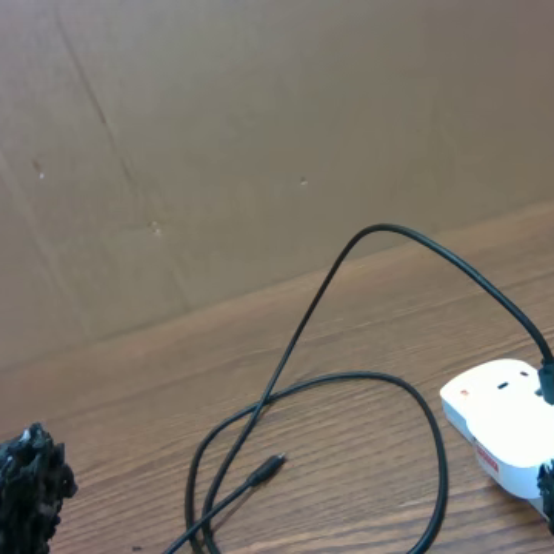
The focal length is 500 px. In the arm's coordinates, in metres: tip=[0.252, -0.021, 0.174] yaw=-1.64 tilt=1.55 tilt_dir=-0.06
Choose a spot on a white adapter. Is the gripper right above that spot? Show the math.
White adapter: pixel (514, 428)
Where the gripper would land: below the picture
Offset right in the picture ≈ 0.064 m
Offset up in the picture ≈ 0.130 m
Picture right, in the arm's axes = (cos(yaw), sin(yaw)) = (cos(-1.64), sin(-1.64)) = (-0.069, -0.998)
Picture up, in the arm's axes = (-sin(yaw), cos(yaw)) = (0.998, -0.069)
Move = offset right * picture right + offset up * picture up = 0.064 * (-0.069, -0.998) + 0.130 * (0.998, -0.069) = (0.125, -0.073) m
Goal = tip + move = (0.252, -0.021) + (0.125, -0.073) = (0.377, -0.094) m
Distance to move = sqrt(0.125^2 + (-0.073)^2) = 0.145 m
Lined up (within 0.02 m)? 0.145 >= 0.02, so no
